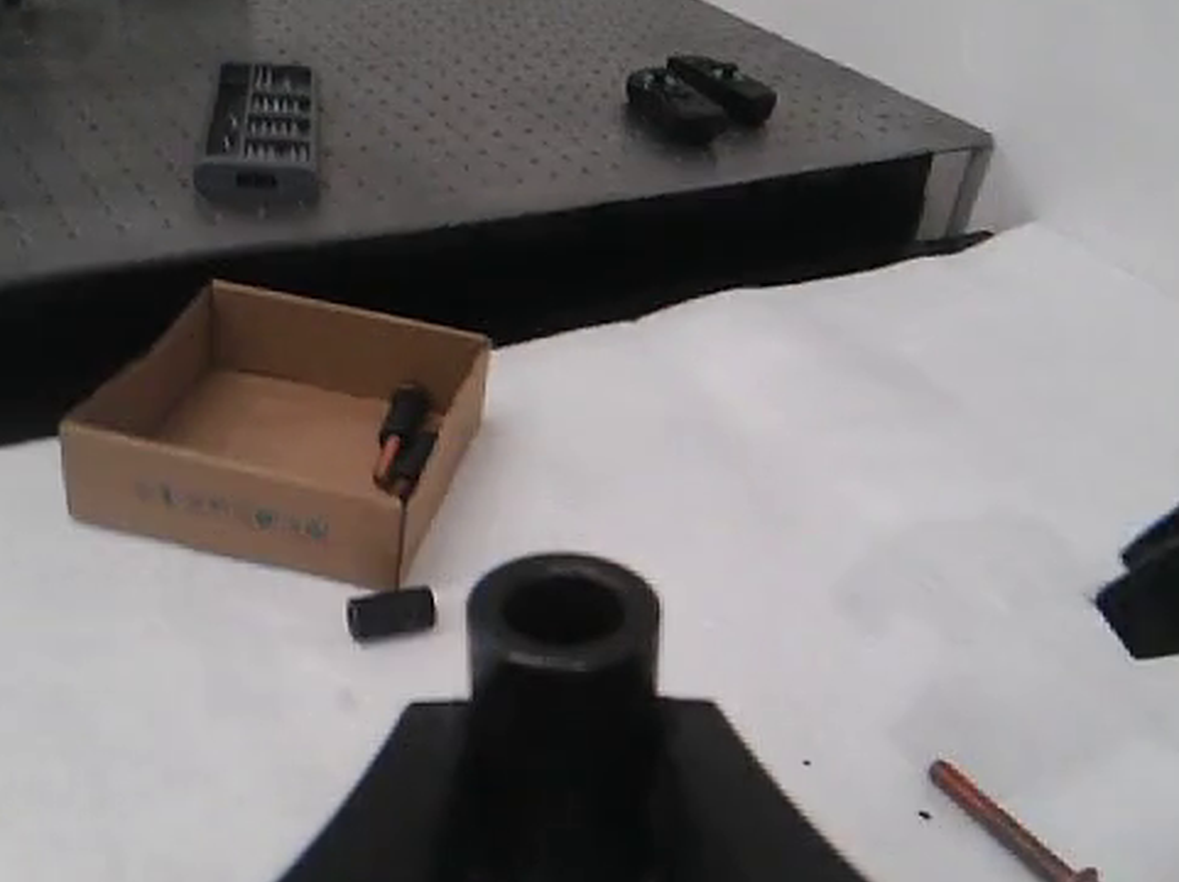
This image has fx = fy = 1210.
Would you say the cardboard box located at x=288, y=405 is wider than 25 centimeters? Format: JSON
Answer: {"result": false}
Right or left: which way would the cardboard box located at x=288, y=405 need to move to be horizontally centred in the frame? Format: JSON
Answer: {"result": "right"}
